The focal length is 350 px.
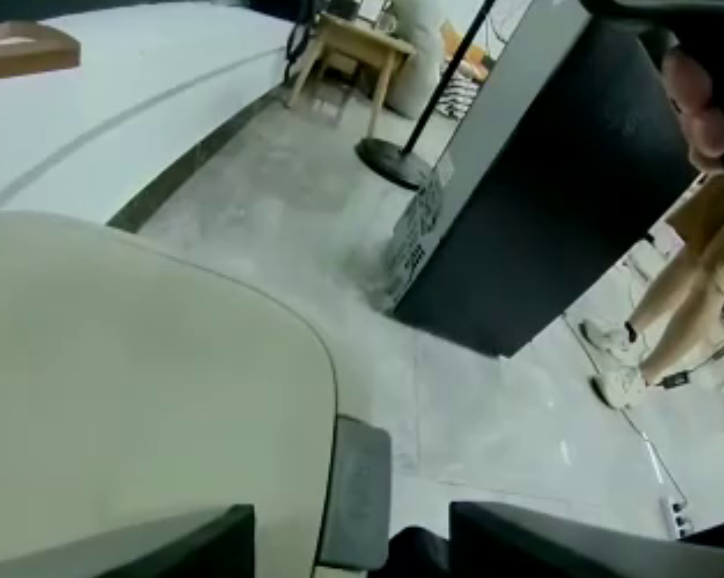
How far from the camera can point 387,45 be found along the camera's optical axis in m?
1.416

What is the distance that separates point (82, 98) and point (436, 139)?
2238 millimetres

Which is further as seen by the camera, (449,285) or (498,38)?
(498,38)

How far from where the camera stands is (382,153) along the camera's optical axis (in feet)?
5.094

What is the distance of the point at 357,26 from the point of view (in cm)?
137.6

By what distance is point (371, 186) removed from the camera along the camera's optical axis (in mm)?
1345

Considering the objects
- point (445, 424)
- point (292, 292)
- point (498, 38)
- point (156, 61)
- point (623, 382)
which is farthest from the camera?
point (498, 38)

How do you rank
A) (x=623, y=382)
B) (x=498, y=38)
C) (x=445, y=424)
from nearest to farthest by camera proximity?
(x=445, y=424), (x=623, y=382), (x=498, y=38)

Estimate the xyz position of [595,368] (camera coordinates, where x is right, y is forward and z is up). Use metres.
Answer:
(0.874, 1.145, -0.274)

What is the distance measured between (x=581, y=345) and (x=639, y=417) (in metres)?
0.358

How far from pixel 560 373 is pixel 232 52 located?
135.3cm

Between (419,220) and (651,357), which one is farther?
(651,357)

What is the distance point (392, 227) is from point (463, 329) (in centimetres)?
47.3

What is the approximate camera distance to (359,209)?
117.8 cm

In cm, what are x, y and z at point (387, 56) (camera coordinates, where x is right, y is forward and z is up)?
(12.0, 147.2, 106.0)

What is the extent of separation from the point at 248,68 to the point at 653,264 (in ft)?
11.153

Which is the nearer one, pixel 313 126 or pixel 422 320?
pixel 422 320

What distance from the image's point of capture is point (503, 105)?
0.635m

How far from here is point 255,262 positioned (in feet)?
2.648

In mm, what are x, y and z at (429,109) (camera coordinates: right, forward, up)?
(286, 1433, 771)

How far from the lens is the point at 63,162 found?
1.252 ft

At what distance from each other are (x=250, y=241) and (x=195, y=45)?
0.460 m

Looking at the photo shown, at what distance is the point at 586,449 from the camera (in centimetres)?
83.2
